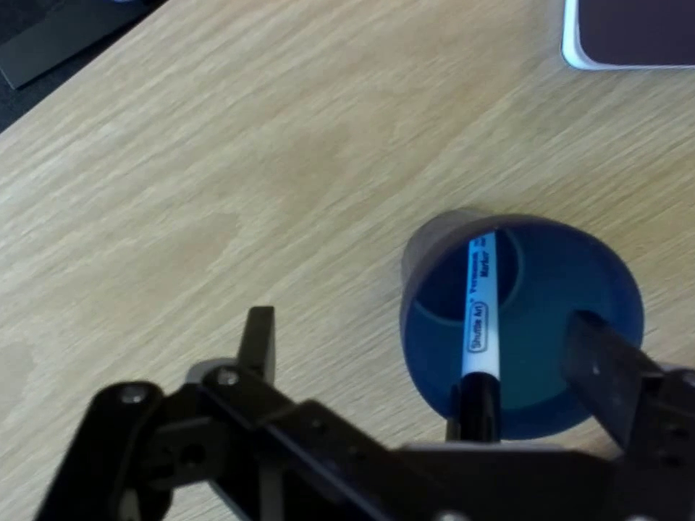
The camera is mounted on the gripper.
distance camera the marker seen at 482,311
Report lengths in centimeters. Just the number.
19.9
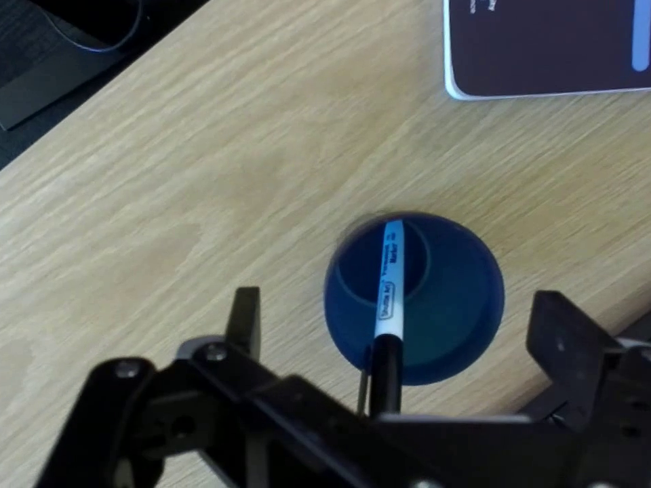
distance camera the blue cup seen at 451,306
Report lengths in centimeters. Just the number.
23.5
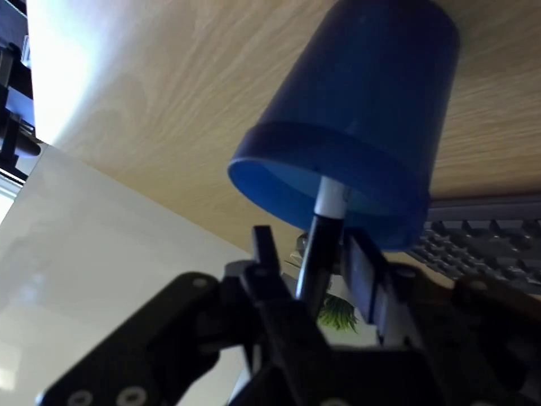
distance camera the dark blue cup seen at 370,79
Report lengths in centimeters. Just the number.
14.2
